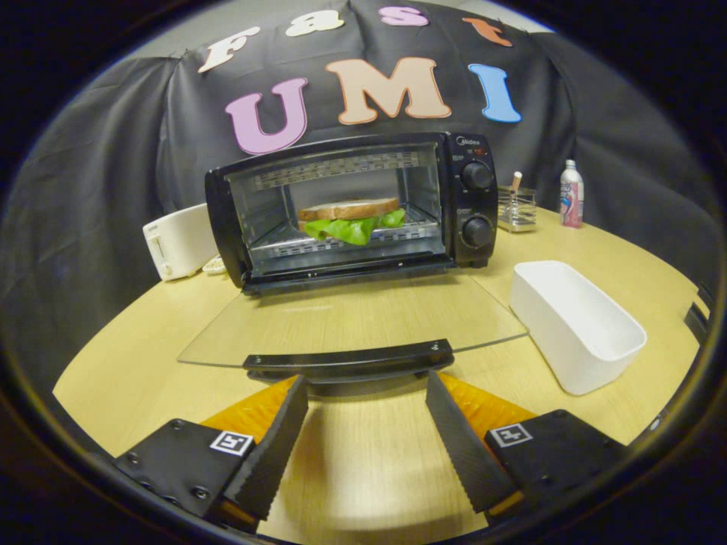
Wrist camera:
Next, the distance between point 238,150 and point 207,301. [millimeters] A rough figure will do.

Approx. 665mm

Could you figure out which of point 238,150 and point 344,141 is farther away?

Point 238,150

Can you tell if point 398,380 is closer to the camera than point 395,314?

Yep

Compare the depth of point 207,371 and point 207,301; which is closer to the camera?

Point 207,371

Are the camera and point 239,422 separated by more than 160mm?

Nope

